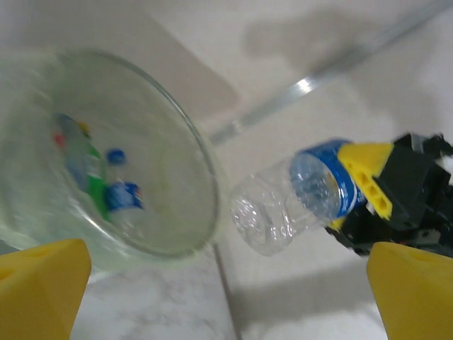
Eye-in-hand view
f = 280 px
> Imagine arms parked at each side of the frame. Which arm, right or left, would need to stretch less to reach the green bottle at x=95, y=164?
left
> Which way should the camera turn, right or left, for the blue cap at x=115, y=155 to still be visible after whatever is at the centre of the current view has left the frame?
left
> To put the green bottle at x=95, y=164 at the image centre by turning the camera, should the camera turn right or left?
left
